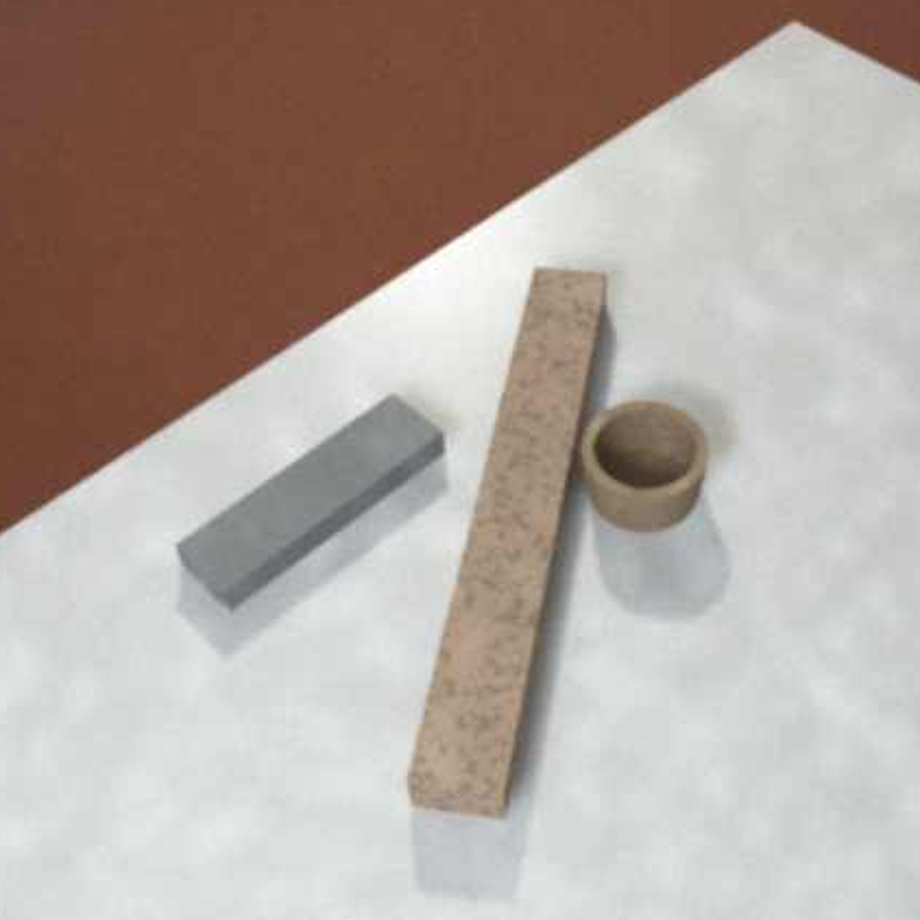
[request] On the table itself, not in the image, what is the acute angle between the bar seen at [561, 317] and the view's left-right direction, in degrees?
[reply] about 78 degrees
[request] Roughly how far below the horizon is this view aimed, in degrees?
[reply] about 50 degrees
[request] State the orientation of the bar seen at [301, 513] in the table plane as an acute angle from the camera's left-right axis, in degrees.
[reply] about 43 degrees
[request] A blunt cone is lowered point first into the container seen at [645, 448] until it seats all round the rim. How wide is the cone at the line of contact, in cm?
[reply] about 4 cm
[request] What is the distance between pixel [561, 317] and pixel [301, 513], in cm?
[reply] about 14 cm
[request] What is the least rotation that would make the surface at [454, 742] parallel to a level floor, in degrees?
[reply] about 0 degrees
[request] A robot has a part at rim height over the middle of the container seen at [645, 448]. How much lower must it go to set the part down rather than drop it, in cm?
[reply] about 2 cm
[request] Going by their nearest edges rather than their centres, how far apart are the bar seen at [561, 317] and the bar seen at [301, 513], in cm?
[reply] about 2 cm
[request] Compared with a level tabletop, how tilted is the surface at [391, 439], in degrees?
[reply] about 0 degrees
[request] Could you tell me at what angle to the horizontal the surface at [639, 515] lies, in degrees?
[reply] about 84 degrees
